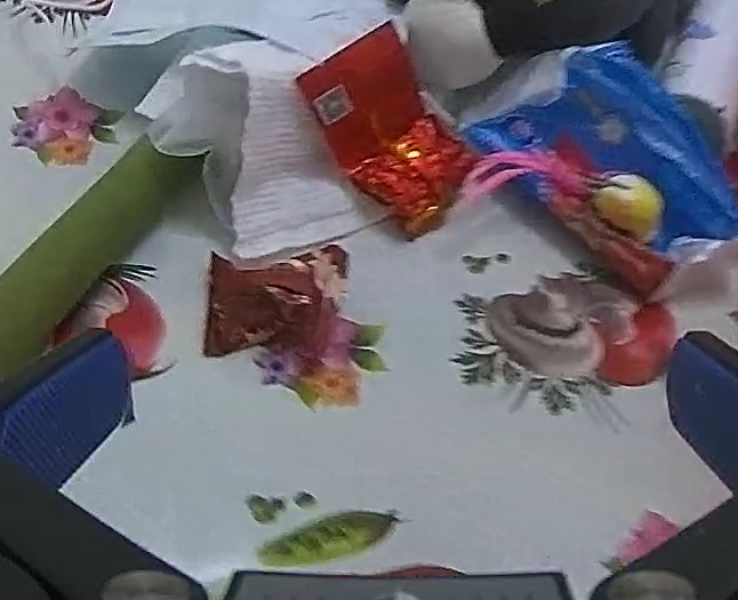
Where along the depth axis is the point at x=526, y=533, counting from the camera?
The camera is 13.1 in from the point at x=526, y=533.

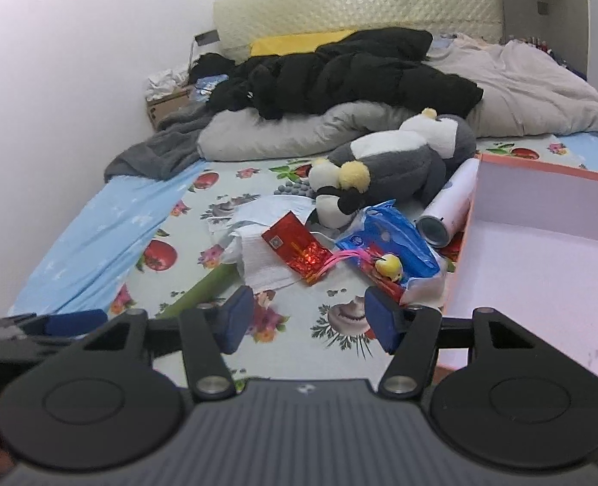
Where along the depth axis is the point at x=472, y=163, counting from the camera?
The camera is 19.2 in from the point at x=472, y=163.

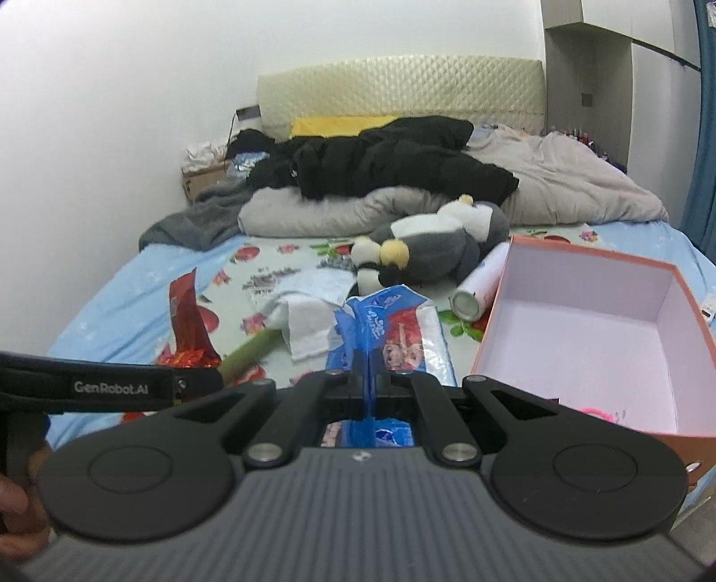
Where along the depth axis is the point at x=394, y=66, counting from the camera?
The camera is 66.5 in from the point at x=394, y=66.

